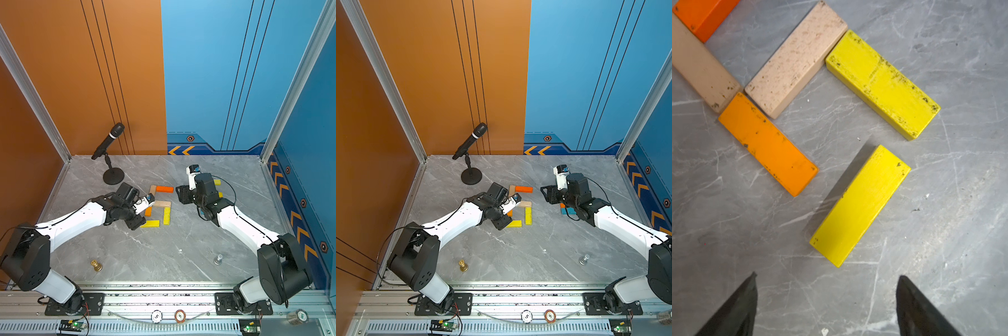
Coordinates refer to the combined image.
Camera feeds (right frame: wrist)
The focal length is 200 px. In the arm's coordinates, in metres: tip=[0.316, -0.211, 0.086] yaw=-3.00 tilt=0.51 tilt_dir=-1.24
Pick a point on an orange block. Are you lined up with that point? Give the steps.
Orange block: at (768, 147)
Spot straight below the gripper: (836, 248)
Gap right in the picture ≈ -0.052 m
Gap up in the picture ≈ 0.072 m
Picture right, in the arm's axes = (cos(yaw), sin(yaw)) = (cos(-3.00), sin(-3.00)) = (-0.990, -0.141)
Picture up, in the arm's axes = (-sin(yaw), cos(yaw)) = (0.141, -0.990)
Move = gap right × picture right + gap up × picture up = -0.052 × (-0.990, -0.141) + 0.072 × (0.141, -0.990) = (0.062, -0.064) m
Target = tip + move = (0.316, -0.211) + (0.062, -0.064) = (0.378, -0.275) m
Length of the move = √(0.062² + (-0.064)²) = 0.089 m
Lined up (within 0.02 m)? 0.089 ≥ 0.02, so no
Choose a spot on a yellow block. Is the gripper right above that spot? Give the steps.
Yellow block: at (860, 205)
Spot straight below the gripper: (836, 248)
Gap right in the picture ≈ 0.019 m
Gap up in the picture ≈ 0.031 m
Picture right, in the arm's axes = (cos(yaw), sin(yaw)) = (cos(-3.00), sin(-3.00)) = (-0.990, -0.141)
Picture up, in the arm's axes = (-sin(yaw), cos(yaw)) = (0.141, -0.990)
Move = gap right × picture right + gap up × picture up = 0.019 × (-0.990, -0.141) + 0.031 × (0.141, -0.990) = (-0.014, -0.033) m
Target = tip + move = (0.316, -0.211) + (-0.014, -0.033) = (0.302, -0.244) m
Length of the move = √((-0.014)² + (-0.033)²) = 0.036 m
Lined up (within 0.02 m)? 0.036 ≥ 0.02, so no
